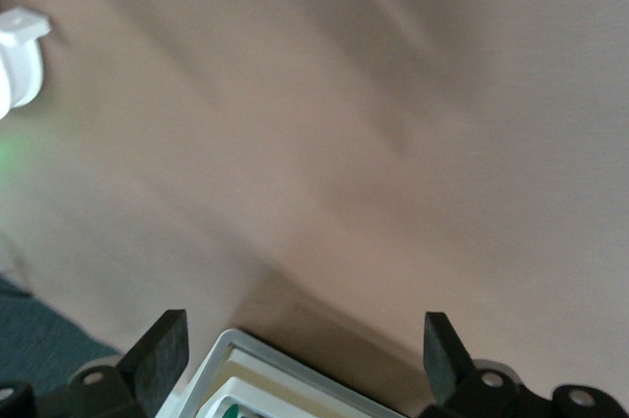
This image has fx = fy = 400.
What move in the plane at right angles to the fingers makes the tool tip face the white clamp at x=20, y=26 head-on?
Answer:
Aiming the tool tip at the white clamp without moving forward requires 15.5 centimeters to the left and 14.0 centimeters up.
depth from camera for the white clamp
Answer:
The depth of the white clamp is 21.2 centimeters.
